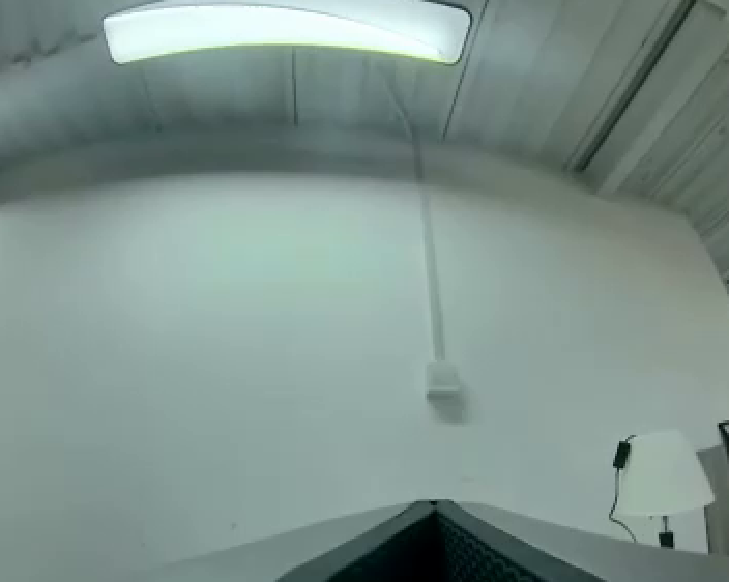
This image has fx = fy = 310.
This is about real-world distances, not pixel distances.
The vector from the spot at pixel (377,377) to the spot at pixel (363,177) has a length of 82.5 cm.
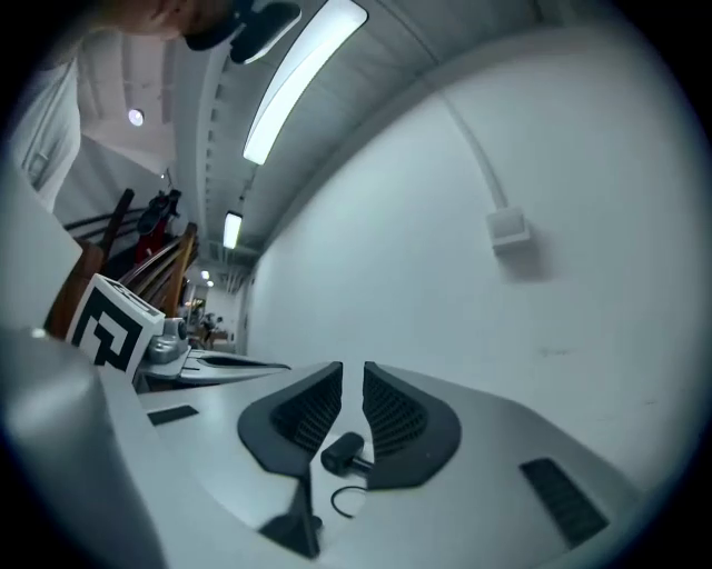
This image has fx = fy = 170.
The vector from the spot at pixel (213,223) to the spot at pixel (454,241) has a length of 361.4 cm.
